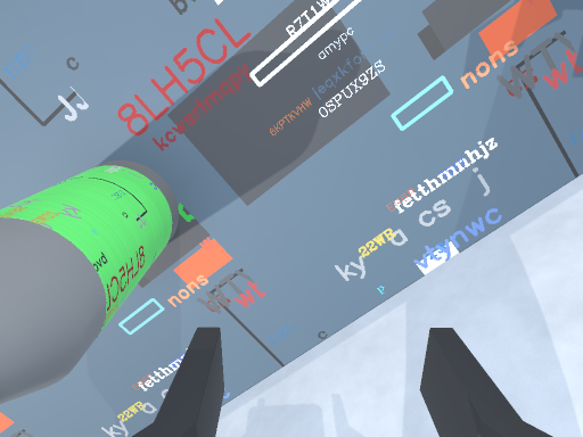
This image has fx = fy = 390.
From the camera's viewpoint, the closer of point column 288, row 257 and point column 74, row 335 is point column 74, row 335.
From the viewpoint of this photo, the bottle at column 74, row 266 is 5.5 inches away.
The estimated distance from the bottle at column 74, row 266 to point column 152, row 54 is 5.3 inches.
Point column 305, row 302 lies at roughly 10.8 inches from the camera.
Comparing point column 152, row 54 and point column 446, row 217, the more distant object is point column 446, row 217.
